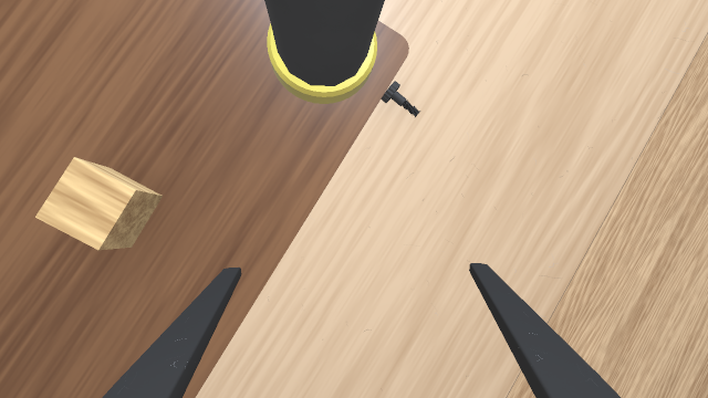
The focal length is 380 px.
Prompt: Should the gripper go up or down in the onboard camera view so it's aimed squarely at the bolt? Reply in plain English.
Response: Move up in the image.

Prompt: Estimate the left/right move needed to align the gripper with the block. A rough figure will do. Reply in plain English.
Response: Around 7 inches to the left.

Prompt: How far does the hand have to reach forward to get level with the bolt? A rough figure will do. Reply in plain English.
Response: Around 7 inches forward.

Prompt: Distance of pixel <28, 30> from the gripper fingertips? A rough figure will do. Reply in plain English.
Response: Around 14 inches, I'd say.

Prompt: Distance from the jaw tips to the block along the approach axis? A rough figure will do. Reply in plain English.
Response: Roughly 4 inches ahead of the tips.

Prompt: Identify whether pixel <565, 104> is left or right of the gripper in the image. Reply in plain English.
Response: Pixel <565, 104>? right.

